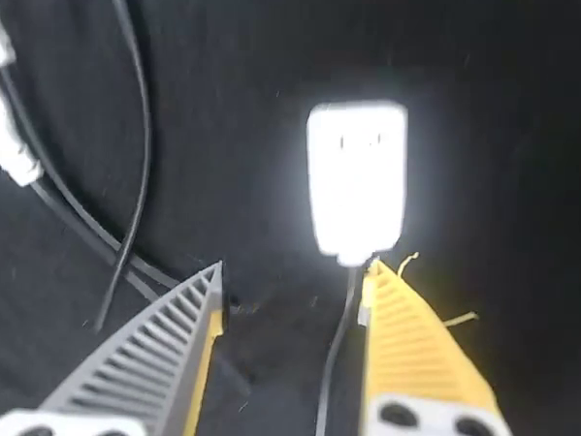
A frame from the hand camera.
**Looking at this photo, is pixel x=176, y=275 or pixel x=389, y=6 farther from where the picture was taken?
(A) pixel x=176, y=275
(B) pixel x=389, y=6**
(A)

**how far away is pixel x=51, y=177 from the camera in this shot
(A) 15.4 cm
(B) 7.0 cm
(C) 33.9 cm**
(A)

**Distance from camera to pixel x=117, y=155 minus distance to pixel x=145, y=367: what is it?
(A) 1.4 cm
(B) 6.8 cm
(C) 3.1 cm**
(B)

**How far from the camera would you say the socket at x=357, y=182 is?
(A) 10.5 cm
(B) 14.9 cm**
(B)

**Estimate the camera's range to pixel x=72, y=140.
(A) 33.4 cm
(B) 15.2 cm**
(B)

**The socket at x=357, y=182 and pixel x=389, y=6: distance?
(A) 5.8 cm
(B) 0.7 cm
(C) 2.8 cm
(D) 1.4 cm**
(A)

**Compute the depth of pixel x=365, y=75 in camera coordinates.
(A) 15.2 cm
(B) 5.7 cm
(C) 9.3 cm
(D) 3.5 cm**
(A)

